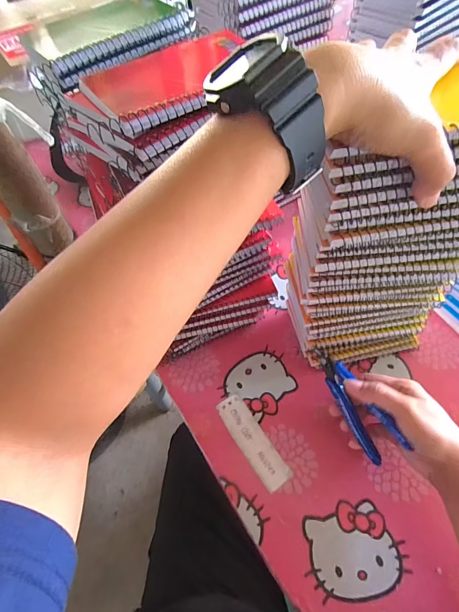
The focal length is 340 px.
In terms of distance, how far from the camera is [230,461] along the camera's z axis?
0.361 meters

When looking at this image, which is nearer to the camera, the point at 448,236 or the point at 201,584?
the point at 448,236

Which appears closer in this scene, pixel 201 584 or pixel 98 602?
pixel 201 584

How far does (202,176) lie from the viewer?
0.469ft

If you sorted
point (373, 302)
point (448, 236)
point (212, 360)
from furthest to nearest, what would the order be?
point (212, 360), point (373, 302), point (448, 236)

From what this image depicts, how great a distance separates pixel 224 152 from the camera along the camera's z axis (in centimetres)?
14.2

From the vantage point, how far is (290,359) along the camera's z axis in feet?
1.377

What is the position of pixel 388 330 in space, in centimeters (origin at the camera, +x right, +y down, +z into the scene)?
(17.5, 2.6, 36.8)

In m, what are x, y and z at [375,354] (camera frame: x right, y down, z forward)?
(0.176, 0.058, 0.404)

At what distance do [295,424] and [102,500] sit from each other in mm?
961

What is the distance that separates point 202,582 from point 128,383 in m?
0.423

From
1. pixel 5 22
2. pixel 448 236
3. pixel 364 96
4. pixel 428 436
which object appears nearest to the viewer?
pixel 364 96

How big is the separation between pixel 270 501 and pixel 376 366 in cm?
19.8

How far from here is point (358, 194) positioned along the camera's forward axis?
8.32 inches

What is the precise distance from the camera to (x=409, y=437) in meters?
0.288

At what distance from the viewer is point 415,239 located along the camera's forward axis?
25.0 cm

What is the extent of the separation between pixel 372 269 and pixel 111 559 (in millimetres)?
1166

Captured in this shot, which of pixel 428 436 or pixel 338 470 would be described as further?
pixel 338 470

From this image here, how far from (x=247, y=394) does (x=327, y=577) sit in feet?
0.599

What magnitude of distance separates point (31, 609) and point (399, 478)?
340 mm

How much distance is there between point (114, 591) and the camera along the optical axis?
0.966 meters

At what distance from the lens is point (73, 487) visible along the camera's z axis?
160 millimetres

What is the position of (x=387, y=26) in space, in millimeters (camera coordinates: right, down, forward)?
(195, -345, 413)
